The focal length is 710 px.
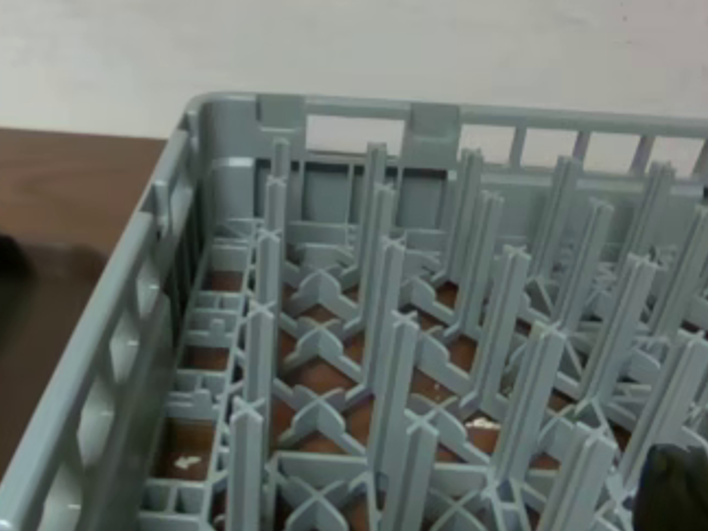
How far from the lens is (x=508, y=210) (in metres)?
0.451

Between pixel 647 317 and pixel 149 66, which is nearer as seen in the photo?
pixel 647 317

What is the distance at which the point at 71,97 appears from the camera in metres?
0.590

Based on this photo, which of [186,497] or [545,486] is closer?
[186,497]

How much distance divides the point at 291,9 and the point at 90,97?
190 mm

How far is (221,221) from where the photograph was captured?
443 mm

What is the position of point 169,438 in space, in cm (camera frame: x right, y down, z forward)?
(-8.4, 7.8, 31.5)

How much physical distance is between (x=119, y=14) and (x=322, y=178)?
0.827 ft

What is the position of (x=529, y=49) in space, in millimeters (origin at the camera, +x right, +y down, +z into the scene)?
(136, -171, 571)

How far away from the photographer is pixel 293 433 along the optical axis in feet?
1.013

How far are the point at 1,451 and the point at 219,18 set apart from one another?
384mm

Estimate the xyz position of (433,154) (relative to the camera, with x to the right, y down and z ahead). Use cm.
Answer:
(4.7, -6.9, 44.2)

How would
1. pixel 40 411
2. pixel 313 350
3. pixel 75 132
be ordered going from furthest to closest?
1. pixel 75 132
2. pixel 313 350
3. pixel 40 411

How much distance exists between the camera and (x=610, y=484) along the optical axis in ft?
1.011

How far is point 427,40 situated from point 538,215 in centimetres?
19.5

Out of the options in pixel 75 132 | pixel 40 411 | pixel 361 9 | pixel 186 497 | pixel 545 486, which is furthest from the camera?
pixel 75 132

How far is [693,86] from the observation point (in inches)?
23.14

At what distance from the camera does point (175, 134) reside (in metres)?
0.362

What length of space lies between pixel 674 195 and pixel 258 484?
318 millimetres

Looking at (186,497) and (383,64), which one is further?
(383,64)

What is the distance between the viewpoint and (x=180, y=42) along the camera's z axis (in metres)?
0.565

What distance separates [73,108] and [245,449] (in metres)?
0.463

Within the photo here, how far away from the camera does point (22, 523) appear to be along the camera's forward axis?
0.165 metres
